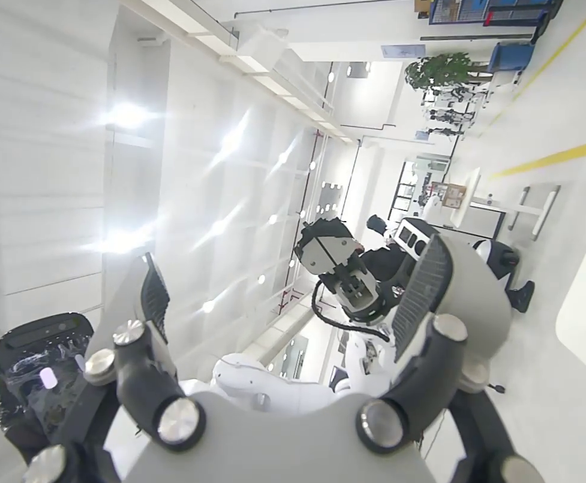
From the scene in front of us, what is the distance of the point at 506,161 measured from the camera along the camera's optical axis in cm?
367.4

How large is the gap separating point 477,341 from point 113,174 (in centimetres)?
615.6

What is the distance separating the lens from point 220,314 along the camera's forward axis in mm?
7423

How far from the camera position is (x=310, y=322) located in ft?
29.169

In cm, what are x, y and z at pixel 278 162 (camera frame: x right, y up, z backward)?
(-45.9, 241.4, -805.3)

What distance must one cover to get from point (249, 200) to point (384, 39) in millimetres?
4649

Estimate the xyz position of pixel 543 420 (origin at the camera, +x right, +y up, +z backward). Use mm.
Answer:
(1491, -1066, -1686)

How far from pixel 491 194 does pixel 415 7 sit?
3.223 meters

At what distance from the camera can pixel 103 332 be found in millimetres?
87

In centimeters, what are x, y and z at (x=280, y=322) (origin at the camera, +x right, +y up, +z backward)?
(-45.4, -272.8, -915.7)

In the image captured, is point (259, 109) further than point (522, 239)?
Yes

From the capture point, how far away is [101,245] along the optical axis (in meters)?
5.052

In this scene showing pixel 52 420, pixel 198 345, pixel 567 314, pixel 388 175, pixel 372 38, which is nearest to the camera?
pixel 52 420

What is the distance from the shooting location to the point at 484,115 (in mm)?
5413

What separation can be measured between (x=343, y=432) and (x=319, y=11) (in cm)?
672.2

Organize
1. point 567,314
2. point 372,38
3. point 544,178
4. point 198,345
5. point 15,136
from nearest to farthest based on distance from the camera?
point 567,314, point 544,178, point 15,136, point 372,38, point 198,345

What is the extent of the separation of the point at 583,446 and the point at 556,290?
38.21 inches

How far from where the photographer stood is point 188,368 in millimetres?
6844

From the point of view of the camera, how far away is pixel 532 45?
13.035ft

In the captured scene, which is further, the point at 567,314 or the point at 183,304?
the point at 183,304

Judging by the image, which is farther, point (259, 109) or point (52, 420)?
point (259, 109)

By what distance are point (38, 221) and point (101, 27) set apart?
127.85 inches

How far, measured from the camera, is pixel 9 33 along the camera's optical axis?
10.601 ft
